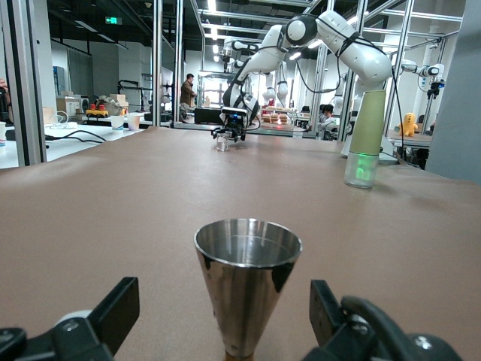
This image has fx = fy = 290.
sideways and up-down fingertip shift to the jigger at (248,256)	Right: 13 millimetres; up: 28 millimetres.
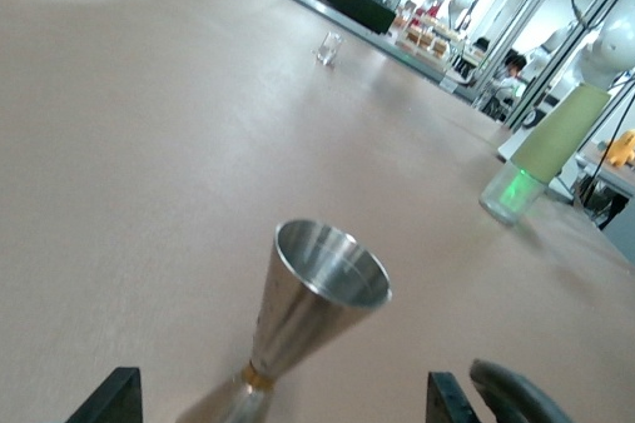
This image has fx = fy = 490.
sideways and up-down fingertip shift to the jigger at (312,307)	Right: 10 millimetres; up: 30 millimetres.
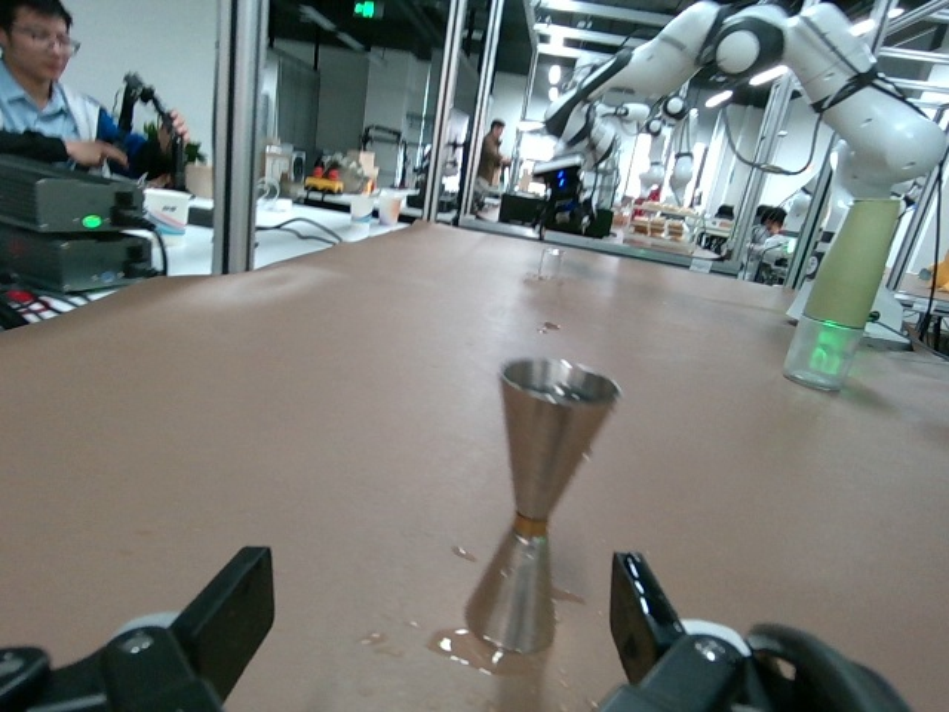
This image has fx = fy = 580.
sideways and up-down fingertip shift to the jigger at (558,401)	Right: 38 millimetres; up: 45 millimetres.
